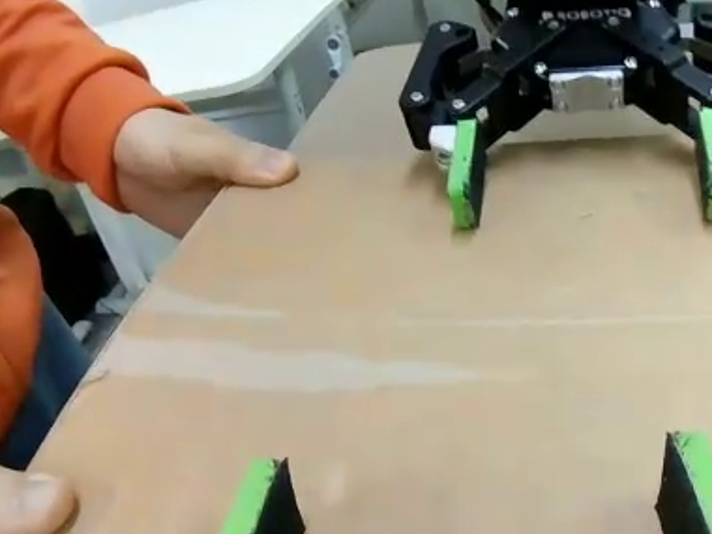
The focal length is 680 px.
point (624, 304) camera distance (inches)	7.7
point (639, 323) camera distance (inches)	7.2
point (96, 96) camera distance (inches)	12.4
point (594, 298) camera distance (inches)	7.9
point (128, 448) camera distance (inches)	7.2
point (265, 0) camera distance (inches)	45.5
